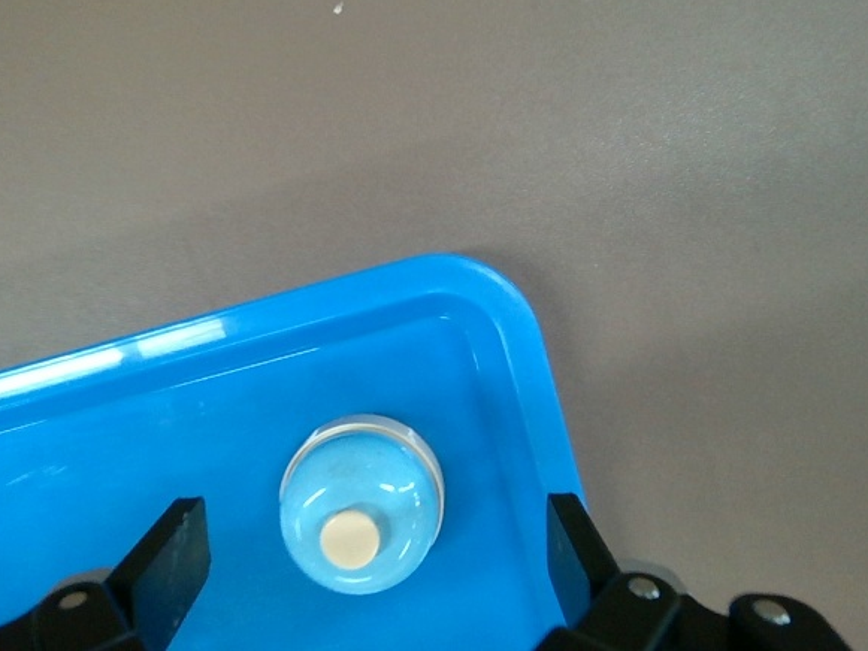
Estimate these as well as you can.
Edge to edge, the light blue bell seen at (360,500) spans 60mm.
The photo places the light blue bell seen at (360,500) at a depth of 198mm.
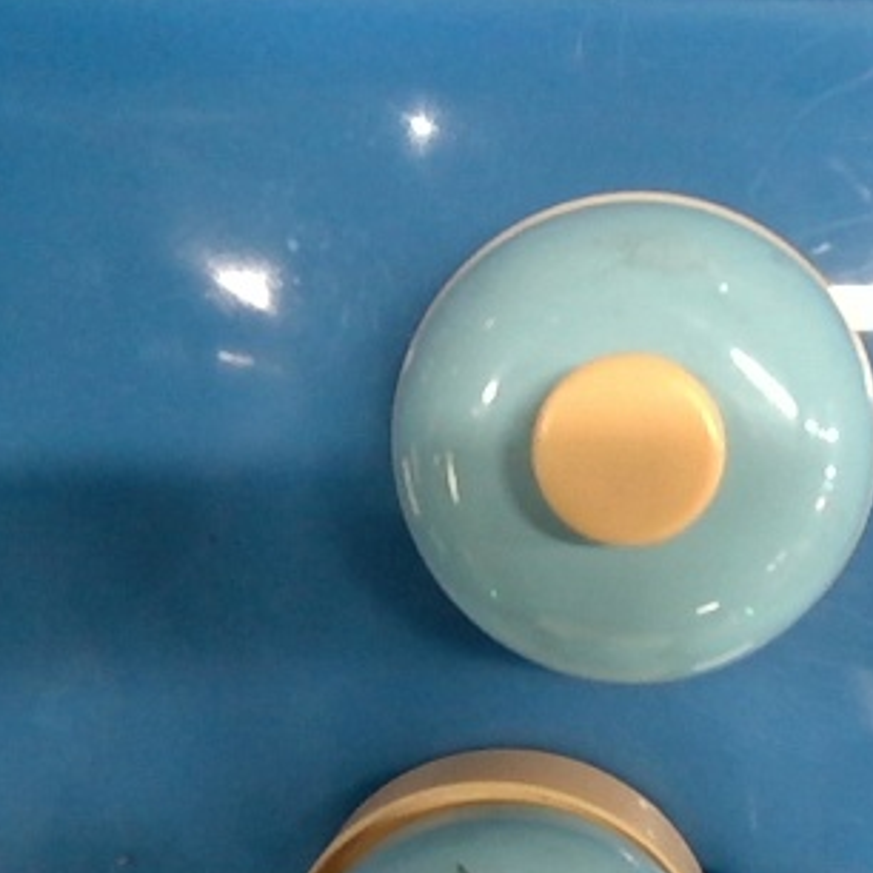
Edge to edge, the free bell seen at (637,437) spans 57mm.
The photo places the free bell seen at (637,437) at a depth of 113mm.
